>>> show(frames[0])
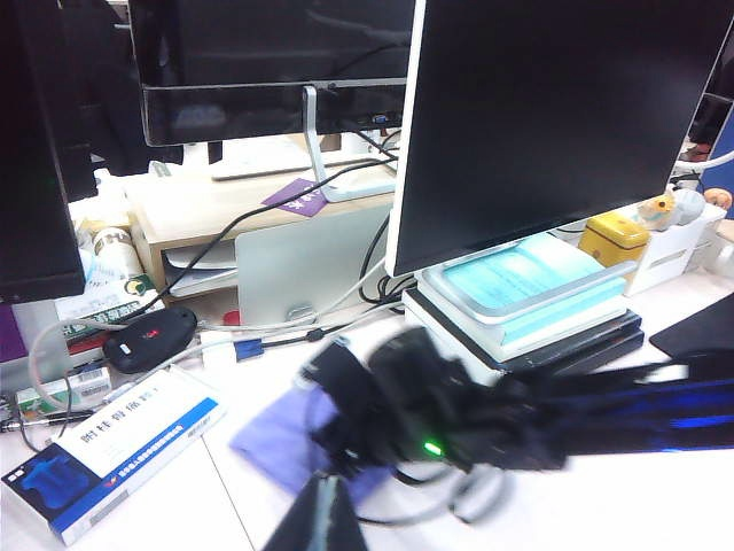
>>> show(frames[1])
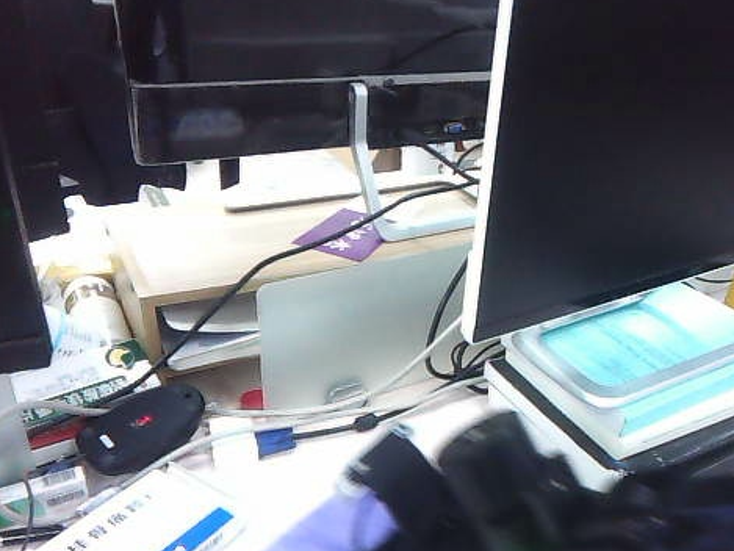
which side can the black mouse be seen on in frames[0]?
left

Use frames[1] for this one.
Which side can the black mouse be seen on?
left

